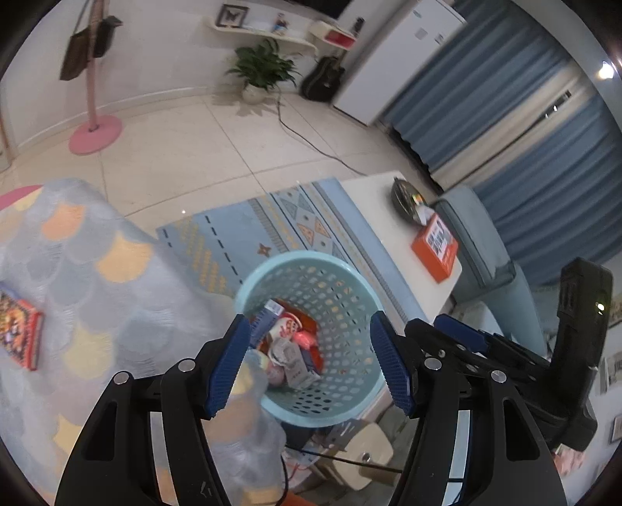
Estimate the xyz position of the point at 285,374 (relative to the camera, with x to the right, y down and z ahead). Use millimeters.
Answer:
(-52, 235, 442)

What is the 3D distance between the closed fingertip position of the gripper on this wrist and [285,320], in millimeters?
347

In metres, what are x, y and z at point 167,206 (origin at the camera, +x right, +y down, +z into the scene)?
(-0.659, -0.234, 0.944)

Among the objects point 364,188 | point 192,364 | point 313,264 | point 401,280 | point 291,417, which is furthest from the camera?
point 364,188

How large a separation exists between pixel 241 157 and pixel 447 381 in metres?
1.448

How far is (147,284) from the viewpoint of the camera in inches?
6.94

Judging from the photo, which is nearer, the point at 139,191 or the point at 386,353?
the point at 386,353

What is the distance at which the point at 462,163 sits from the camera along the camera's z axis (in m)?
1.979

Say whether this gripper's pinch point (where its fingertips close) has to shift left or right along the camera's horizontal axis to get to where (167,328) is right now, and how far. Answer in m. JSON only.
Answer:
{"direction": "left", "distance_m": 0.122}

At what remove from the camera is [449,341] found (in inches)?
5.30

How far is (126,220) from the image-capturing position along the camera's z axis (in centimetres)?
18.8

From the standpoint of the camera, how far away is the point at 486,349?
158mm

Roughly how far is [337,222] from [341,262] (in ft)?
1.435

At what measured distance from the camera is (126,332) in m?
0.152

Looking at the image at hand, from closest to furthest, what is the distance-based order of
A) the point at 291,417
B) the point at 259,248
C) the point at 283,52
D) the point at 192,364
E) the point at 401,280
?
1. the point at 192,364
2. the point at 291,417
3. the point at 259,248
4. the point at 401,280
5. the point at 283,52

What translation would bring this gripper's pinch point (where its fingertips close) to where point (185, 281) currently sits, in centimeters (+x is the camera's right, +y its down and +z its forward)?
(-11.7, -1.2, 7.1)

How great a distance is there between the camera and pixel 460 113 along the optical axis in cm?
173.8

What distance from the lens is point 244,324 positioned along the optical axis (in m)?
0.108

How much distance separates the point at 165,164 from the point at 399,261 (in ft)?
4.032

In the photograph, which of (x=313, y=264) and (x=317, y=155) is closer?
(x=313, y=264)

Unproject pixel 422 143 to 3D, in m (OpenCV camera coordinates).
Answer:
(1.212, -1.243, 2.186)

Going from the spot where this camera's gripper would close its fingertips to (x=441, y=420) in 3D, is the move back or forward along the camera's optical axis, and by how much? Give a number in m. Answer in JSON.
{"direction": "back", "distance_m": 0.083}

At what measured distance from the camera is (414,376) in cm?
7.0

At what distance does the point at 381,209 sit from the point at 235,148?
934mm

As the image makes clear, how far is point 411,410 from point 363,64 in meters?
2.499

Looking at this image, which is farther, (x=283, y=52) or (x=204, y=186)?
(x=283, y=52)

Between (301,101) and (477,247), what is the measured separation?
1961 mm
